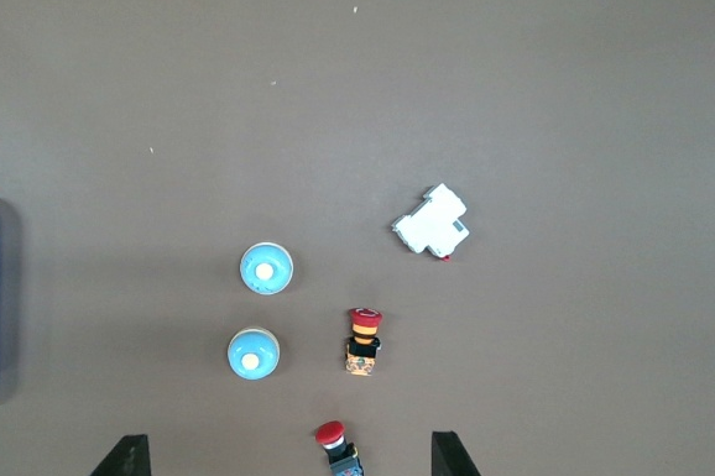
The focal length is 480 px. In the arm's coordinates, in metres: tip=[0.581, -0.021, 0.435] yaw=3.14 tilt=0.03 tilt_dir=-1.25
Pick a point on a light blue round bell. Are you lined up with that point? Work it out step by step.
Light blue round bell: pixel (254, 351)
Where the gripper would land: (313, 283)
Gap right in the picture ~ -0.071 m
Gap up in the picture ~ -0.074 m
Picture right, in the arm's axes = (cos(yaw), sin(yaw)) = (cos(3.14), sin(3.14)) = (-1.000, 0.002)
Picture up, in the arm's axes = (-sin(yaw), cos(yaw)) = (-0.002, -1.000)
Move = gap right * picture right + gap up * picture up = -0.071 * (-1.000, 0.002) + (-0.074) * (-0.002, -1.000) = (0.071, 0.074) m
Target = tip + move = (0.581, -0.021) + (0.071, 0.074) = (0.652, 0.053) m
Distance to move = sqrt(0.071**2 + 0.074**2) = 0.103 m
Lined up (within 0.02 m)? 0.103 >= 0.02, so no
